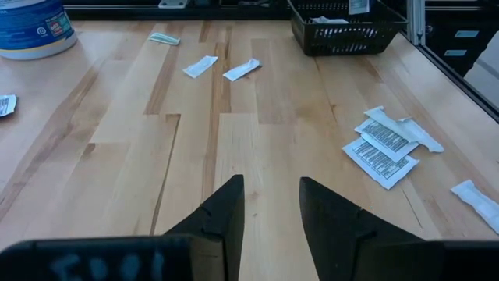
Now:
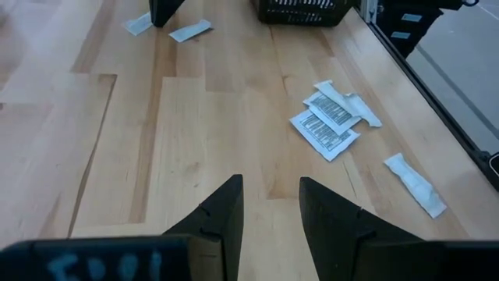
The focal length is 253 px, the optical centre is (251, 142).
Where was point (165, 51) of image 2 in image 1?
[220, 90]
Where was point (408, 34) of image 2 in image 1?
[465, 51]
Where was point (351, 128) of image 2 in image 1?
[408, 154]
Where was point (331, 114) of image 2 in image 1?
[385, 141]
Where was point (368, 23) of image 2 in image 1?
[416, 45]
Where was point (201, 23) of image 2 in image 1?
[251, 62]
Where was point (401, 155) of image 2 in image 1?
[471, 182]
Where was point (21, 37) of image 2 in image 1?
[107, 89]
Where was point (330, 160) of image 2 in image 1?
[388, 188]
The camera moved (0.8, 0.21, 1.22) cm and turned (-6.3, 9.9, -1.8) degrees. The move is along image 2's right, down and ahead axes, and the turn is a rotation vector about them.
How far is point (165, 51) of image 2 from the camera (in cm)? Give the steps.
Match in image 1: (220, 90)
Lens distortion: small
With the camera's turn undone = (220, 90) rotated by (6.3, -9.9, 1.8) degrees = (175, 56)
Shift in x = 175 − 165 = 10 px
Pixels from centre = 175 − 251 = -76 px
Depth = (focal length × move right − pixels from centre × move ahead) ÷ shift = (253 × 0.8 − (-76) × 1.22) ÷ 10 = (202.4 − (-92.72)) ÷ 10 = 295.12 ÷ 10 = 29.5 cm
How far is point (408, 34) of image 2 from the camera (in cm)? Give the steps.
Match in image 1: (465, 51)
Lens distortion: small
With the camera's turn undone = (465, 51) rotated by (6.3, -9.9, 1.8) degrees = (409, 37)
Shift in y = 37 − 34 = 3 px, too small to triangulate
Depth by eye ≈ 56.3 cm
